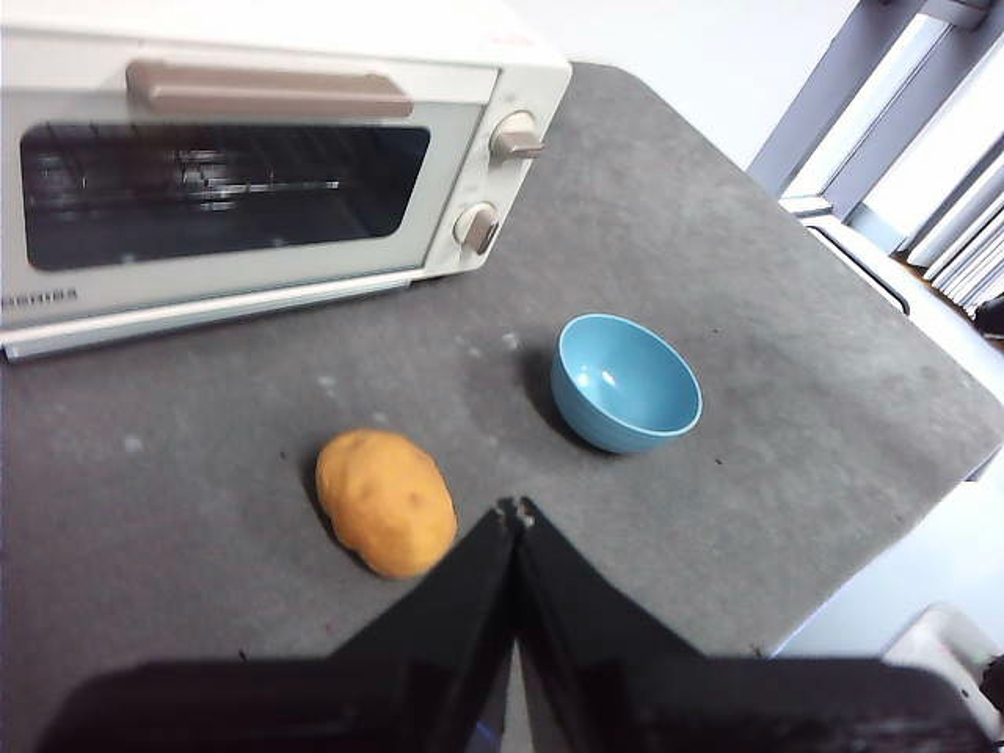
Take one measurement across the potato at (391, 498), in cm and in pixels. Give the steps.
True span: about 6.8 cm
Opposite edges: (331, 530), (439, 473)
Span in the image = sqrt((439 - 331)^2 + (530 - 473)^2) = 122 px
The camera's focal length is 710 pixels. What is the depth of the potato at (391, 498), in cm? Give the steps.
Distance = focal length * true span / span in the image = 710 * 6.8 / 122 = 39.6 cm
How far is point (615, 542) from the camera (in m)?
0.492
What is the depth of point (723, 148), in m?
1.634
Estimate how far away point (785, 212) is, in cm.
103.3
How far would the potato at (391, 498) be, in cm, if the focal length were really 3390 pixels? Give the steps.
Distance = focal length * true span / span in the image = 3390 * 6.8 / 122 = 189.0 cm
